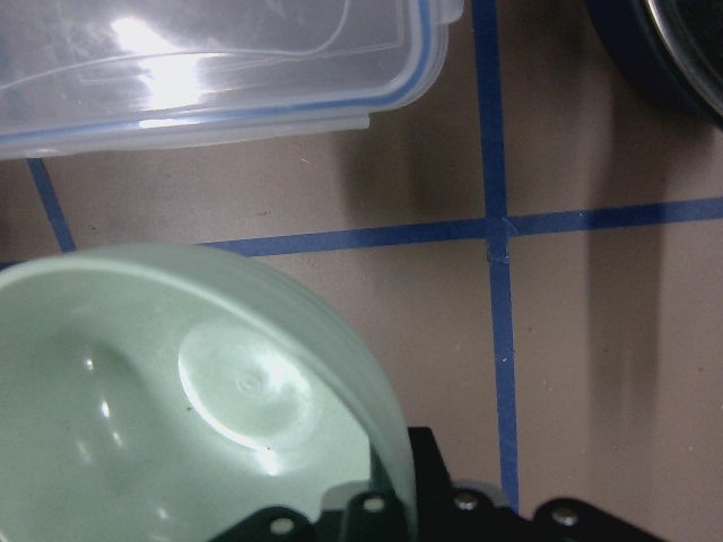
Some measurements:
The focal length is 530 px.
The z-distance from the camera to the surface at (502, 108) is nine inches.
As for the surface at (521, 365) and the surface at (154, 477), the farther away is the surface at (521, 365).
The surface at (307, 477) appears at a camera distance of seven inches.
